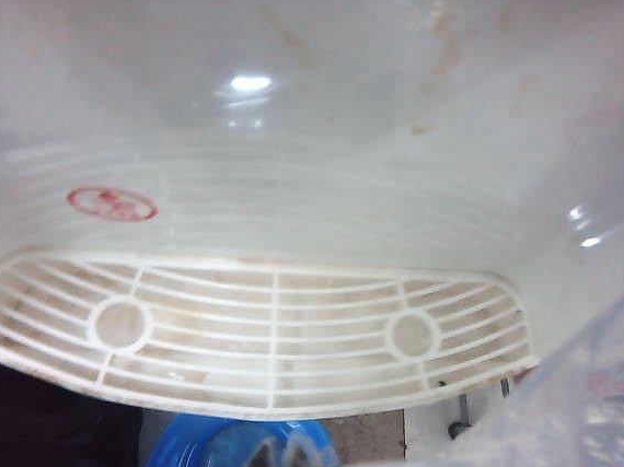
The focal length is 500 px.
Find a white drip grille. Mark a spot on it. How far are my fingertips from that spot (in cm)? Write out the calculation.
Where the fingertips would meet: pixel (277, 458), depth ~ 9.5 cm
White drip grille: pixel (263, 341), depth ~ 20.7 cm
Forward = object depth - fingertip depth = 20.7 - 9.5 = 11.2 cm
Right of the fingertips ~ -1.7 cm
Down from the fingertips ~ -0.4 cm
Straight-line distance = sqrt(forward**2 + right**2 + down**2) = sqrt(11.2**2 + (-1.7)**2 + (-0.4)**2) = 11.3 cm
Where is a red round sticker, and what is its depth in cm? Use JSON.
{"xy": [111, 203], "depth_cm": 16.1}
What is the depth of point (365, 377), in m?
0.209
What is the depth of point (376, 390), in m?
0.208
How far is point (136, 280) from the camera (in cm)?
20.6
